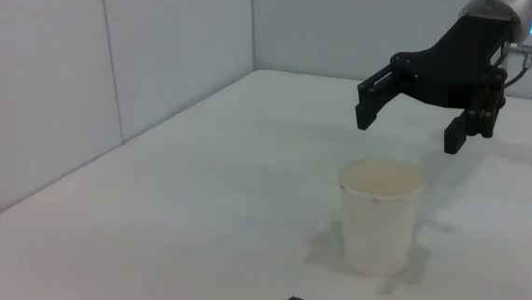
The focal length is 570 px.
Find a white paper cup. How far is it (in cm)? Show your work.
Pixel: (380, 188)
Edge pixels: (381, 158), (381, 276)
Apparent size = 276 − 158 = 118 px
Physical size ≈ 9.7 cm
Distance from the camera = focal length × physical size / apparent size = 570 × 9.7 / 118 = 46.9 cm
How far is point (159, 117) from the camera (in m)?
0.768
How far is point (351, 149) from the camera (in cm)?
70.7
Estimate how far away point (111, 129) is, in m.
0.679
